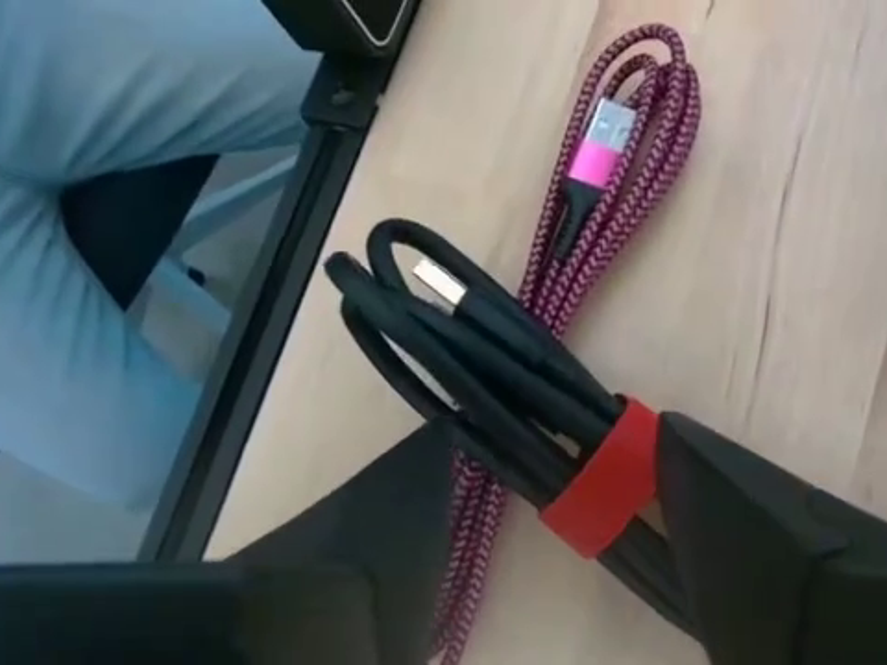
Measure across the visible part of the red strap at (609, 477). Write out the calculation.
Actual span ≈ 1.3 cm
Opposite edges: (589, 462), (645, 504)
Apparent span = sqrt((645 - 589)^2 + (504 - 462)^2) = 70 px
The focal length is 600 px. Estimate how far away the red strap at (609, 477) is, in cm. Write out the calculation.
Distance from the camera = focal length * actual span / apparent span = 600 * 1.3 / 70 = 11.1 cm
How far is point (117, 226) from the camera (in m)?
0.618
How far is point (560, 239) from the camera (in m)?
0.146
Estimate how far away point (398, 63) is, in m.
0.185
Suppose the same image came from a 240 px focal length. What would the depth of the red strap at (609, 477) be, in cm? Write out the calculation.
Distance from the camera = focal length * actual span / apparent span = 240 * 1.3 / 70 = 4.5 cm
